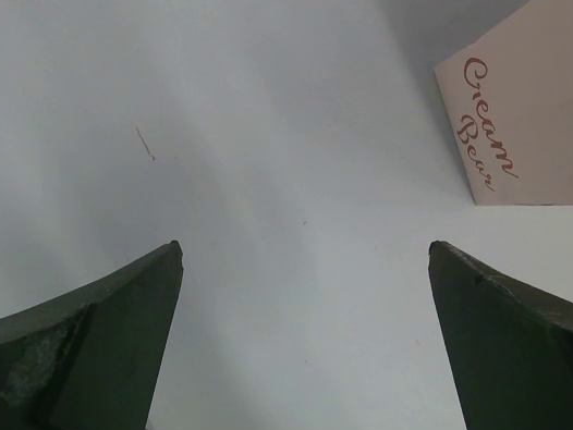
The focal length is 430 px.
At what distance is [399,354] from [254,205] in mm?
153

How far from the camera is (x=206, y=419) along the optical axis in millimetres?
298

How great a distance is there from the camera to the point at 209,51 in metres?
0.298

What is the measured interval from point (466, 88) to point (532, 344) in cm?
23.4

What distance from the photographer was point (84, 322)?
8.8cm

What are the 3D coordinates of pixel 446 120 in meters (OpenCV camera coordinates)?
(0.122, -0.072, 0.316)

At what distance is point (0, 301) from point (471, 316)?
0.961 ft

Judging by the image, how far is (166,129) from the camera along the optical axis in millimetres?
295

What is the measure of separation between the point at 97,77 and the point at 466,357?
0.927ft

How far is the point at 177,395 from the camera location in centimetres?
29.6

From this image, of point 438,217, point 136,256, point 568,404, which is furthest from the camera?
point 438,217

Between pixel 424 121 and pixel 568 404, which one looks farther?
pixel 424 121

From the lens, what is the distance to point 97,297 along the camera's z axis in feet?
0.324

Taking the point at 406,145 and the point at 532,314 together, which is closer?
the point at 532,314

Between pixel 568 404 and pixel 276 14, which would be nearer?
pixel 568 404

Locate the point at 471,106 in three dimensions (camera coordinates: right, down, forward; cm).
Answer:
(12.3, -7.3, 27.5)

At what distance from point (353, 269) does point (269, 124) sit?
12.0cm

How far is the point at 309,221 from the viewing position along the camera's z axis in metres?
0.305

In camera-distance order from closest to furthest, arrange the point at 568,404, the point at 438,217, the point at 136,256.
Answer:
the point at 568,404
the point at 136,256
the point at 438,217

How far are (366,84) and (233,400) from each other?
24.5 centimetres

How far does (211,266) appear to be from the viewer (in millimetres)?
298

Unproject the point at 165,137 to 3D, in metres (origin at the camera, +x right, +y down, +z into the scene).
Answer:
(-0.083, -0.053, 0.295)

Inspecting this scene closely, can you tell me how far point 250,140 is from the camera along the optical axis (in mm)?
301
